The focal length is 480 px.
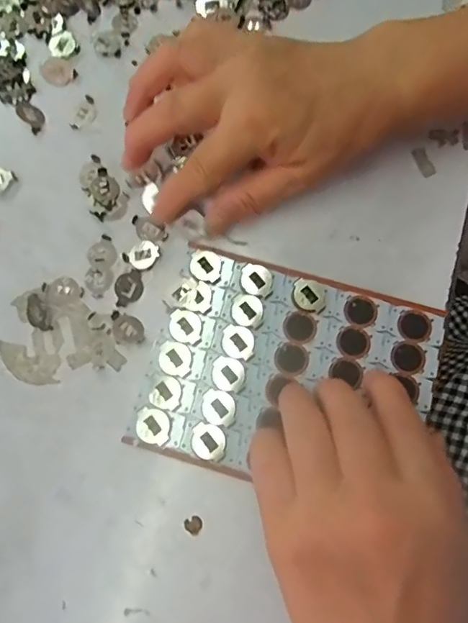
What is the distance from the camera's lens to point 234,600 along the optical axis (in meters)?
0.230

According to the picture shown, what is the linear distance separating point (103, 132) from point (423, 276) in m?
0.211

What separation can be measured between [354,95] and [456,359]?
0.697ft

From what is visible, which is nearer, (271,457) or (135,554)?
(271,457)

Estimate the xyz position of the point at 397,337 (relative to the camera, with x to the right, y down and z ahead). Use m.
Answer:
(0.090, 0.014, 0.261)

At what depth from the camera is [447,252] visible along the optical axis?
0.906 ft

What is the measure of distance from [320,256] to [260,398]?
0.089 metres

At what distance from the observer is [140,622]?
9.03 inches

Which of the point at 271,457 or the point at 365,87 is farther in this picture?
the point at 365,87

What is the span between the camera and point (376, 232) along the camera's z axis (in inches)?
10.97

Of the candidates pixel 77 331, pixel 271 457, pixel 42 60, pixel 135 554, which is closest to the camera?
pixel 271 457

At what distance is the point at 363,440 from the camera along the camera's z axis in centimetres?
19.7

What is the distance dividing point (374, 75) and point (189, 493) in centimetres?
23.3

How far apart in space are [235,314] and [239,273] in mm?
25

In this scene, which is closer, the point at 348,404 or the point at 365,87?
the point at 348,404

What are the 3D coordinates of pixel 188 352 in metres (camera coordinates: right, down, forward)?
(-0.025, 0.022, 0.257)

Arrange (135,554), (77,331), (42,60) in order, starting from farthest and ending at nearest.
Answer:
(42,60) > (77,331) > (135,554)

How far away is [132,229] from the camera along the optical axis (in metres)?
0.279

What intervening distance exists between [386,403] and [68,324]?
0.173m

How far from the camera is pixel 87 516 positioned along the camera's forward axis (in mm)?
241

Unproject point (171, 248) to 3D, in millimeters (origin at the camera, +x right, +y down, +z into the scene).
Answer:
(-36, -37, 276)

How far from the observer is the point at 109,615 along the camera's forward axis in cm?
23.0

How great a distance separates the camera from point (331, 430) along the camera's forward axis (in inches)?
8.11
